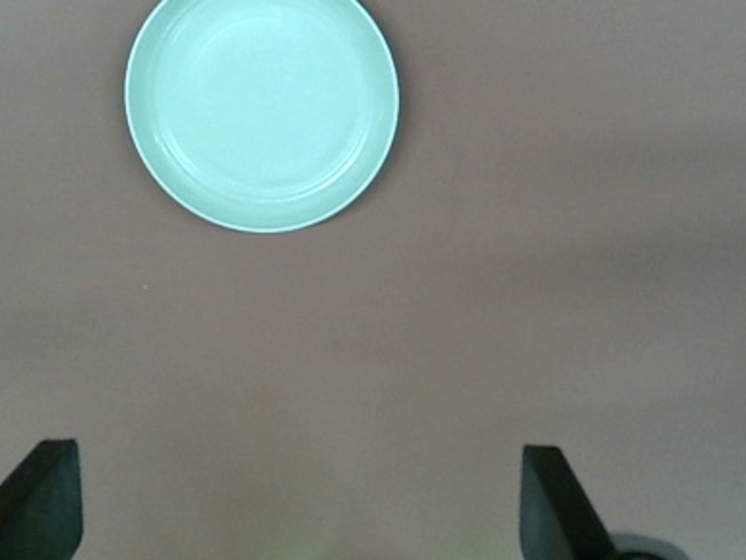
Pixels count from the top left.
How far are the pincers' tips from the blue plate near <260, 80>?
Answer: 0.425 meters.
